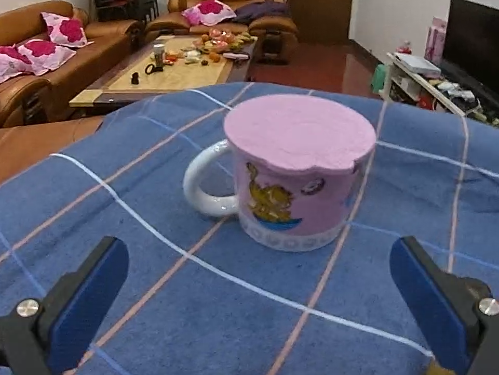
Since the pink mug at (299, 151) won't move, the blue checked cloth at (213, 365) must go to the right in the image to meet it.
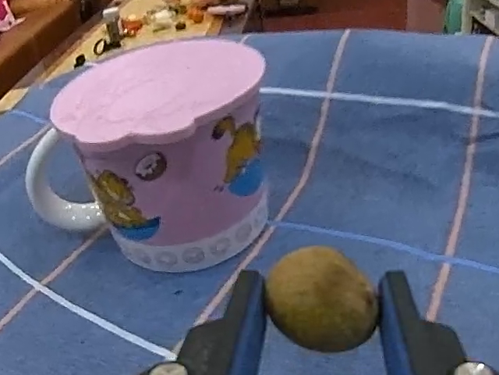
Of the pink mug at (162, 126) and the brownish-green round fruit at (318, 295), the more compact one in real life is the brownish-green round fruit.
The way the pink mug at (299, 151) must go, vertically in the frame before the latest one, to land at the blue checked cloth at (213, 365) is down.
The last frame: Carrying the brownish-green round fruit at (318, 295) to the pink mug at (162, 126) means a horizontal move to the left in the frame.
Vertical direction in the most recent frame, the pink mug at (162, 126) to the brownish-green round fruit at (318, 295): down.
